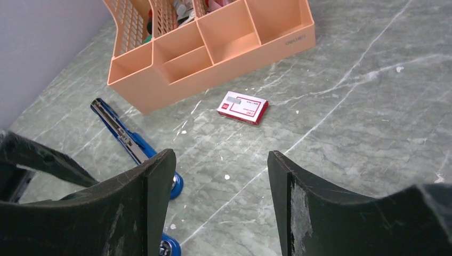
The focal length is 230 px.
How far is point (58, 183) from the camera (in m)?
0.419
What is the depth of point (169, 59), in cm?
40.0
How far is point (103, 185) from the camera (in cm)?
9.1
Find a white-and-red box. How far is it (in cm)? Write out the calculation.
Position in the image: (243, 107)
Edges: (238, 120), (246, 94)
Size in the image = √((246 − 238)² + (120 − 94)²) = 27 px
Physical size ≈ 4.3 cm
Depth = focal length × physical size ÷ size in the image = 230 × 4.3 ÷ 27 = 36.6 cm
